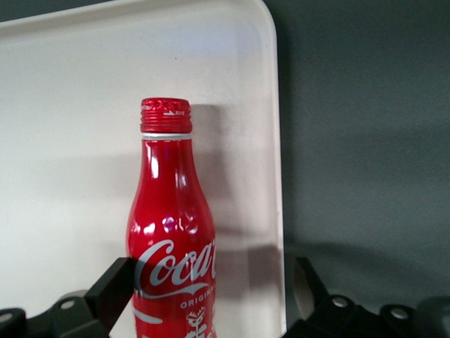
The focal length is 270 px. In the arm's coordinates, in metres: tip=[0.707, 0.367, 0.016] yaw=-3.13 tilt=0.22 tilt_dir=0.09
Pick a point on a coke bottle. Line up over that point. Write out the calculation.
Coke bottle: at (171, 234)
Going straight down, the gripper lands at: (211, 262)
Offset right in the picture: about -0.014 m
Offset up in the picture: about 0.025 m
Picture right, in the arm's axes = (cos(yaw), sin(yaw)) = (cos(-3.13), sin(-3.13)) = (-1.000, -0.012)
Picture up, in the arm's axes = (-sin(yaw), cos(yaw)) = (0.012, -1.000)
Move = offset right * picture right + offset up * picture up = -0.014 * (-1.000, -0.012) + 0.025 * (0.012, -1.000) = (0.014, -0.025) m
Goal = tip + move = (0.707, 0.367) + (0.014, -0.025) = (0.721, 0.342) m
Length of the move = sqrt(0.014^2 + (-0.025)^2) = 0.029 m
Lined up already (within 0.02 m)? 0.029 >= 0.02, so no
